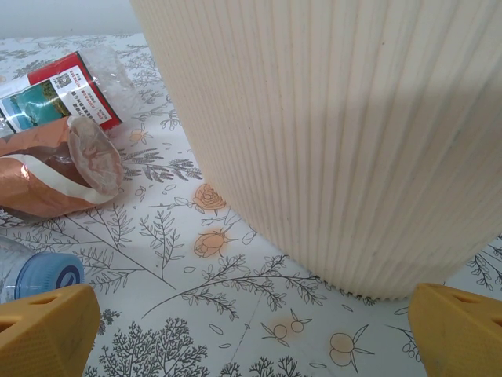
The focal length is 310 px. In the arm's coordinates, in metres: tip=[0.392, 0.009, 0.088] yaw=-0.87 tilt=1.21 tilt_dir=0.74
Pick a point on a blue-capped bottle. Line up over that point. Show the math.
Blue-capped bottle: pixel (28, 274)
Spot straight below the gripper: (268, 363)
Offset right in the image ~ -0.112 m
Offset up in the image ~ 0.032 m
Image right, in the arm's axes = (cos(yaw), sin(yaw)) = (cos(-0.87), sin(-0.87)) = (0.645, -0.764)
Image up, in the arm's axes = (-sin(yaw), cos(yaw)) = (0.764, 0.645)
Move = offset right * image right + offset up * image up = -0.112 * (0.645, -0.764) + 0.032 * (0.764, 0.645) = (-0.048, 0.106) m
Goal = tip + move = (0.392, 0.009) + (-0.048, 0.106) = (0.344, 0.115) m
Distance to move = sqrt((-0.048)**2 + 0.106**2) = 0.116 m
Lined up to begin with (within 0.02 m)? 0.116 >= 0.02, so no
